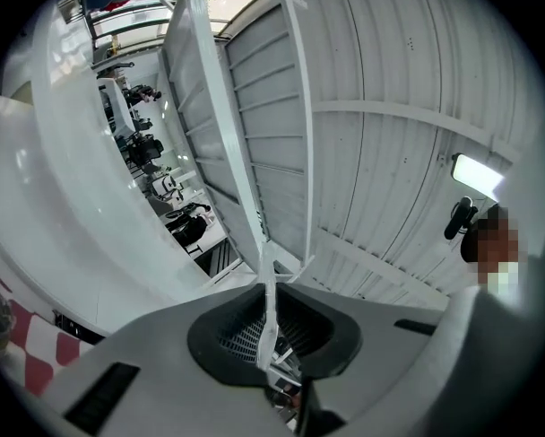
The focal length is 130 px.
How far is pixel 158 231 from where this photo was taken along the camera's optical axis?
618mm

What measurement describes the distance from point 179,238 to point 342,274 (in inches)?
136.43

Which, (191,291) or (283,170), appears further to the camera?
(283,170)

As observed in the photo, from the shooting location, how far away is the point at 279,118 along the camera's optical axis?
0.660 m

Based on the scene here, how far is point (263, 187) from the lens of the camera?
3.838 ft

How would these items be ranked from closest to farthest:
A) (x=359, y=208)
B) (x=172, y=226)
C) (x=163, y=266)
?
(x=163, y=266)
(x=359, y=208)
(x=172, y=226)

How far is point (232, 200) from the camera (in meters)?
0.614

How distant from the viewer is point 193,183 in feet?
16.434

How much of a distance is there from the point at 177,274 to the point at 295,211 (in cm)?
83.6

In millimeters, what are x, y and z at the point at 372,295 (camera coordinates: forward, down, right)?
(2184, 1569, 2044)

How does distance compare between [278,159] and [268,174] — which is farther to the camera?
[268,174]

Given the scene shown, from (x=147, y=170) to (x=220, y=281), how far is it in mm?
3470

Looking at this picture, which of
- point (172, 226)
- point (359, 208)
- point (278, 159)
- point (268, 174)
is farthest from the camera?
point (172, 226)

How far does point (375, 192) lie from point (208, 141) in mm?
1726

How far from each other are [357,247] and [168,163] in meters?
6.037

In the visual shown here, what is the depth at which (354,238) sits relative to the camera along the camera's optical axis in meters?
1.950

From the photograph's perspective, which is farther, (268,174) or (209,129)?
(268,174)

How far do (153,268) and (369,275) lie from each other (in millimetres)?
2849

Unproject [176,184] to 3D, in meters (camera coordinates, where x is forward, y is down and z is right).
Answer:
(4.556, -1.346, -3.769)

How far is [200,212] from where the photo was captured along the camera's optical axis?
327.2 centimetres

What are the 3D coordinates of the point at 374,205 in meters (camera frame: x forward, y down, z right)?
(1.459, -0.168, 1.264)

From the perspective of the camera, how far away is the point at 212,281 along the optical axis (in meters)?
1.306

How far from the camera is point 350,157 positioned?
4.527 ft
